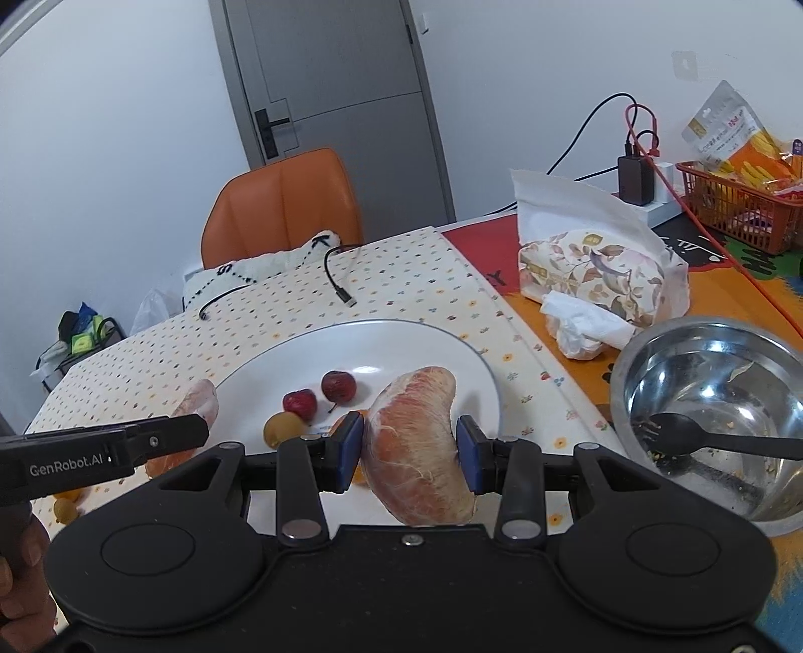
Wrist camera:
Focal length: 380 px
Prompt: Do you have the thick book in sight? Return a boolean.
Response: False

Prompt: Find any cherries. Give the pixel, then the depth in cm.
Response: (339, 386), 25.3 centimetres

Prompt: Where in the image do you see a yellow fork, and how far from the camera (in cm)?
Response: The camera can't see the yellow fork from here.

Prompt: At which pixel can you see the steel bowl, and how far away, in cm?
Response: (713, 402), 16.7 centimetres

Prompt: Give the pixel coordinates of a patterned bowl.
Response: I can't tell, because I don't see any patterned bowl.

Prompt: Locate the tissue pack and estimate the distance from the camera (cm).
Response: (597, 271), 25.9 centimetres

